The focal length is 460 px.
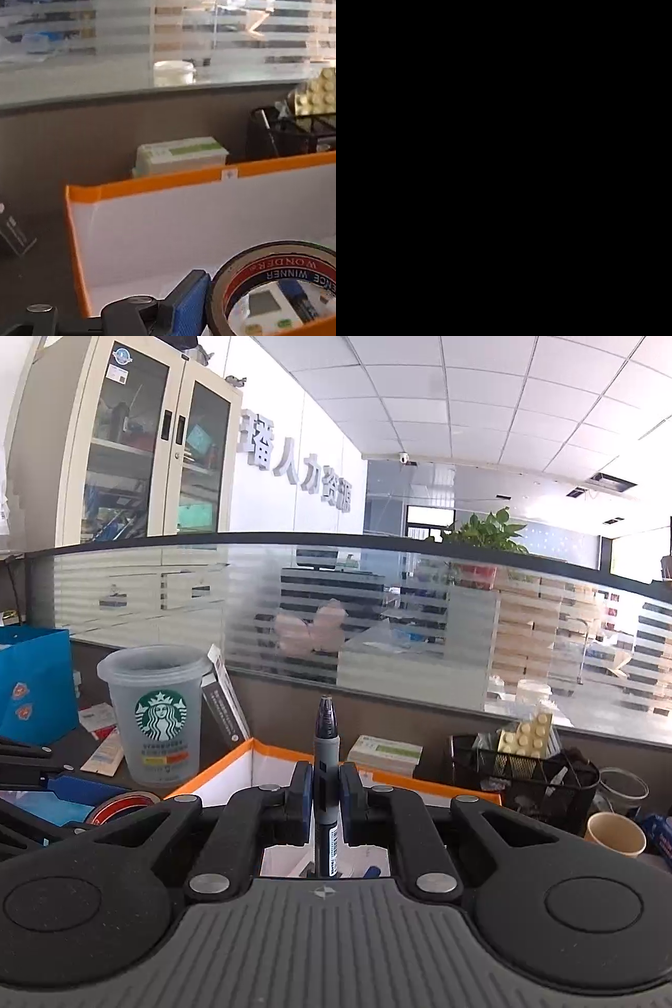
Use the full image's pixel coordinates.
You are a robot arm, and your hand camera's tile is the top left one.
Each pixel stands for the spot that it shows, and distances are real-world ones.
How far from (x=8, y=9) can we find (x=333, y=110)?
1.383 ft

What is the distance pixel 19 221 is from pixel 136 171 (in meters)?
0.149

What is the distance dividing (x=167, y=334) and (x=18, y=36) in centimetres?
42.8

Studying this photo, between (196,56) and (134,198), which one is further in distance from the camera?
(196,56)

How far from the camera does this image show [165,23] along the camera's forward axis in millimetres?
498

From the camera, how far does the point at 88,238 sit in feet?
1.270

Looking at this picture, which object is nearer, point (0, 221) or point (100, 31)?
point (0, 221)

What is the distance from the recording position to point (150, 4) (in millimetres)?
485

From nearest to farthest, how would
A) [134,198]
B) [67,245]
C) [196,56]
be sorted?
[134,198]
[67,245]
[196,56]

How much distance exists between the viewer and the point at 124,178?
546 millimetres

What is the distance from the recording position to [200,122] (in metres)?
0.548

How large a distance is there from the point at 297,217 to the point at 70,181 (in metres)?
0.260

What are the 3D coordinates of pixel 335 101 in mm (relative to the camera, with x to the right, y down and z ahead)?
(219, -89, 573)

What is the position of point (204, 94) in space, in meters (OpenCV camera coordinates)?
(0.041, -0.086, 0.537)

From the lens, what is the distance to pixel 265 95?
56.0cm

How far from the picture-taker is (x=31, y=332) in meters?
0.092

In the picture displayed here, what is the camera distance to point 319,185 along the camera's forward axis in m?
0.433
